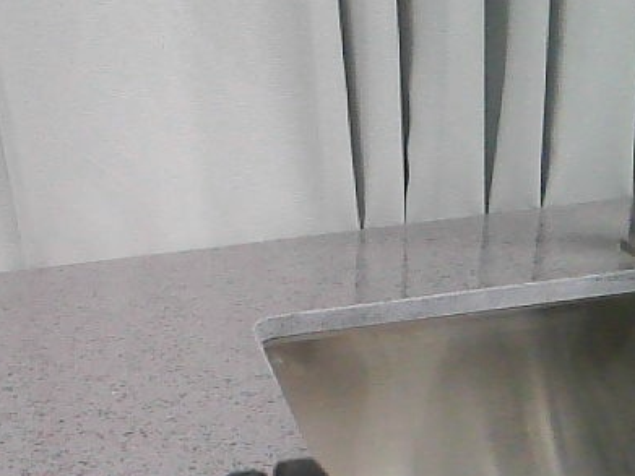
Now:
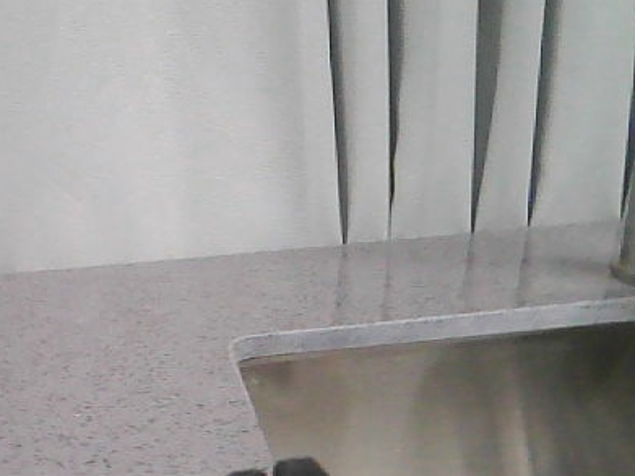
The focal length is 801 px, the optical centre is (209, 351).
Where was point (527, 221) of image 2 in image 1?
[539, 202]
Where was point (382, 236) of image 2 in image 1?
[398, 220]
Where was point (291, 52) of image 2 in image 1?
[305, 46]
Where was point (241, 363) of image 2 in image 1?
[264, 342]
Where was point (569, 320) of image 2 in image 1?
[581, 293]
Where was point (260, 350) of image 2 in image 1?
[282, 329]
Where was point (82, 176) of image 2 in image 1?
[108, 172]
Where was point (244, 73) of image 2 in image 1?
[260, 68]
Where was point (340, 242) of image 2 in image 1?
[357, 228]
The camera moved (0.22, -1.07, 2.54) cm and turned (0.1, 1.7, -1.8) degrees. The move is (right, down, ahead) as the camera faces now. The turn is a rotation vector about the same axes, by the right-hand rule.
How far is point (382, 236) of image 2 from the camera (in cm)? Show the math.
Same point in image 1: (398, 220)
Lens distortion: small
Without the rotation = (398, 220) rotated by (-0.1, -1.7, 1.8) degrees = (377, 228)
Disparity in y = 228 - 236 = -8 px, too small to triangulate
Depth by eye ≈ 63.4 cm
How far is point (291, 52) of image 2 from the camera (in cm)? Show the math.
Same point in image 1: (305, 46)
Lens distortion: small
Without the rotation = (305, 46) rotated by (-0.1, -1.7, 1.8) degrees = (290, 51)
Disparity in x = 290 - 291 = -1 px, too small to triangulate
Depth by eye ≈ 57.2 cm
